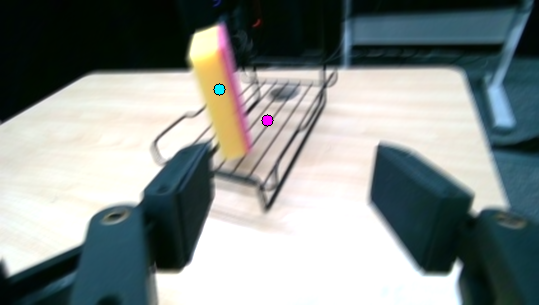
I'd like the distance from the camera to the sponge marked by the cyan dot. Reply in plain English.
Close to 0.230 m.
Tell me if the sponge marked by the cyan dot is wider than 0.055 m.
nope
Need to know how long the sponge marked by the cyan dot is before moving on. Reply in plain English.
Probably 0.124 m.
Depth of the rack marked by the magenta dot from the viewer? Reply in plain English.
Depth: 0.387 m.
